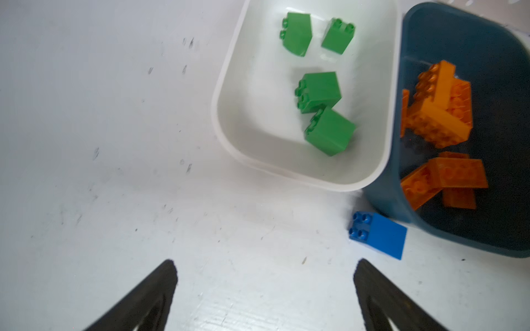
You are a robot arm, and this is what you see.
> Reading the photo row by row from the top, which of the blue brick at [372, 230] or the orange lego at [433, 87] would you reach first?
the orange lego
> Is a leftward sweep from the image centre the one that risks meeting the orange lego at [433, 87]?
no
